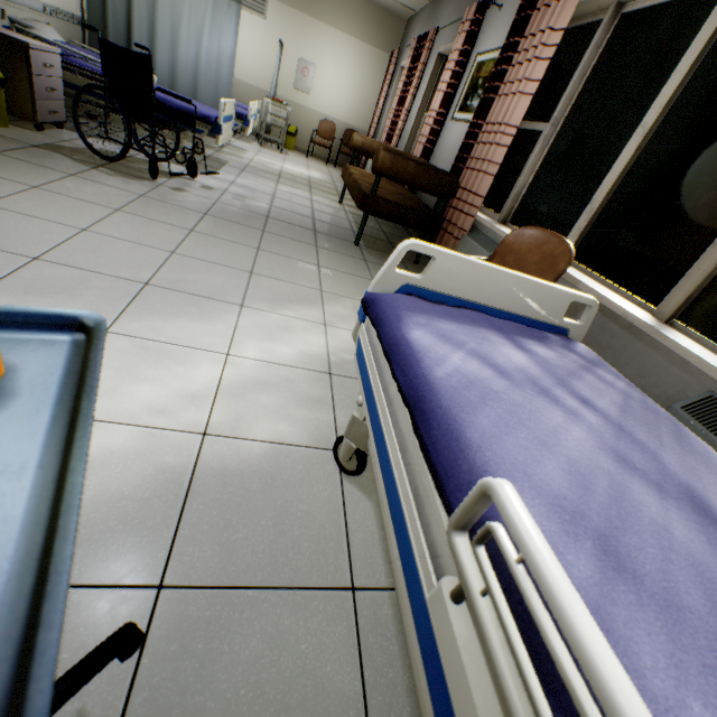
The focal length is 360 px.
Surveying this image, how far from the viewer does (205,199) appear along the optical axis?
3475 mm

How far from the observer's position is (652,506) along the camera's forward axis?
28.0 inches

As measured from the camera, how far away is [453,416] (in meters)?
0.77

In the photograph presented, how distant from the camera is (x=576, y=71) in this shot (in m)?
2.84

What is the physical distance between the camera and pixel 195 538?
0.99 metres

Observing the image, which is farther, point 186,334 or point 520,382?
point 186,334

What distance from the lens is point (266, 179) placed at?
5164 millimetres

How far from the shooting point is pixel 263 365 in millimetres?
1704

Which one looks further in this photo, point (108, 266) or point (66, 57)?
point (66, 57)

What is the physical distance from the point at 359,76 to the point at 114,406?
10.1m

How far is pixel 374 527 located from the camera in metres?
1.20

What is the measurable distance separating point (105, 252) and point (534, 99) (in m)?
3.89

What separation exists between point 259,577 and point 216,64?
6.37 metres

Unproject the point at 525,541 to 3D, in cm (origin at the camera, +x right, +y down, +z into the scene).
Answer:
(20, 22, 43)

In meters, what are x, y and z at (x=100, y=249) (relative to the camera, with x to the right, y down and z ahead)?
(-1.50, -0.63, 2.08)

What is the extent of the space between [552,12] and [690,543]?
3.93 m

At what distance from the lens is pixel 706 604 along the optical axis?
0.54 m

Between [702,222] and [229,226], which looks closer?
[702,222]

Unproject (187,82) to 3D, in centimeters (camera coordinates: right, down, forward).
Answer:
(-240, -388, 503)

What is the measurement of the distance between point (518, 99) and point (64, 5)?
5456 millimetres

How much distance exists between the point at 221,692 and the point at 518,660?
0.69 meters

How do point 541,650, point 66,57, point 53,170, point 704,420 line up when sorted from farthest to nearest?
point 66,57, point 53,170, point 704,420, point 541,650

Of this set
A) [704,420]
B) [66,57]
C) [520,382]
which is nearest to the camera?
[520,382]
